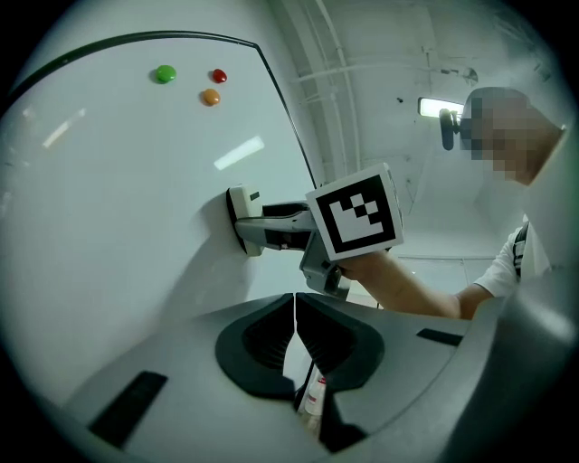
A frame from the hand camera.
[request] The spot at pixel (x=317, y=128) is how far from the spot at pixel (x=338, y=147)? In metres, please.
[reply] 0.444 m
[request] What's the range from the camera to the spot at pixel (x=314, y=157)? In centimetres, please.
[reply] 178.4 cm
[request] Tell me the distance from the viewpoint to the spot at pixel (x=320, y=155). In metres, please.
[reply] 2.099 m
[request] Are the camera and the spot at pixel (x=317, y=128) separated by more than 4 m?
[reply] no
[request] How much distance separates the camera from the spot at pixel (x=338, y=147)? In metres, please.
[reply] 1.821 m
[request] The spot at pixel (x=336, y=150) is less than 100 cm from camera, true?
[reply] no
